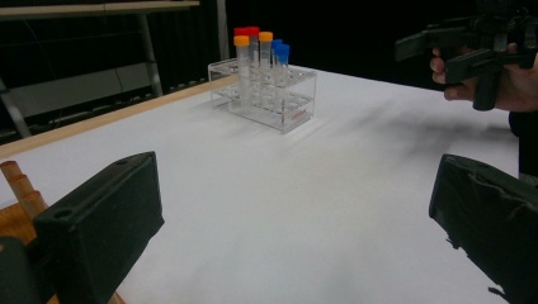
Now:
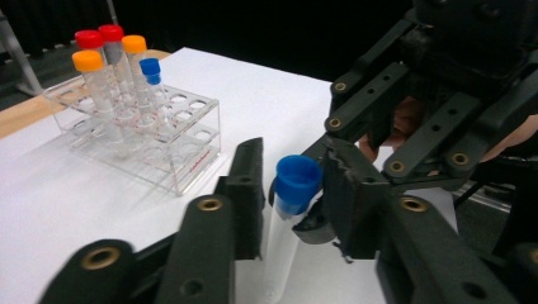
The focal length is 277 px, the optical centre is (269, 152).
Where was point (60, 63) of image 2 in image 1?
hidden
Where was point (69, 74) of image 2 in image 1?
hidden
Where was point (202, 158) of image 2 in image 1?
[301, 113]
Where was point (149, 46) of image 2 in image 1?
hidden
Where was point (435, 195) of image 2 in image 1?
[499, 155]
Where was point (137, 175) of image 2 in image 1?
[255, 122]
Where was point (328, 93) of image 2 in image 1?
[404, 93]
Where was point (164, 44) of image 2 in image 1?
hidden
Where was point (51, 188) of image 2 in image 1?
[202, 123]
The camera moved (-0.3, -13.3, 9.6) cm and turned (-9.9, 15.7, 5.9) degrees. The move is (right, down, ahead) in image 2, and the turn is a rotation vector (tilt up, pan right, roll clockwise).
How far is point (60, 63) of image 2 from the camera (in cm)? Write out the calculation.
In image 1: hidden, so can't triangulate
Depth by eye ≈ 181.0 cm
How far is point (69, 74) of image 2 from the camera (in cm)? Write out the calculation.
In image 1: hidden, so can't triangulate
Depth by eye ≈ 172.2 cm
